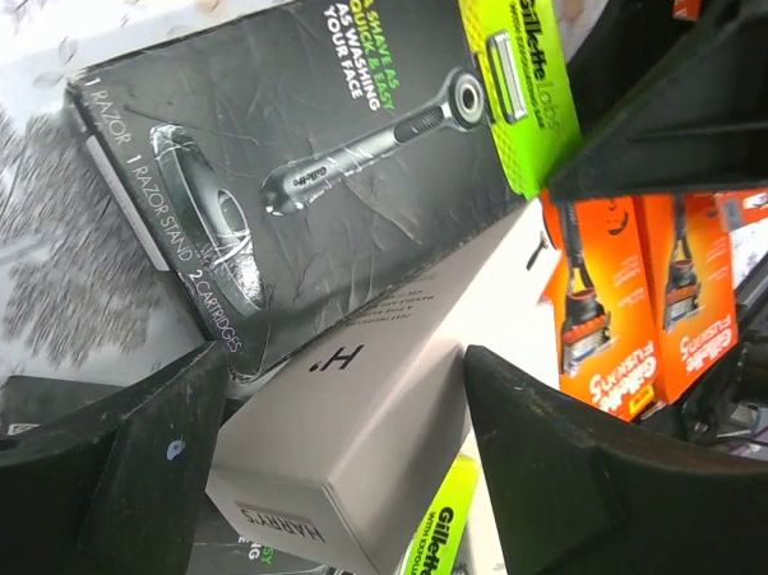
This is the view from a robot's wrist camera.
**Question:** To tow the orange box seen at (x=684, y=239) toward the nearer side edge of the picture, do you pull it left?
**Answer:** no

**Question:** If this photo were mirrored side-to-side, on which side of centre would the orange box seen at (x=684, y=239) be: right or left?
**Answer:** left

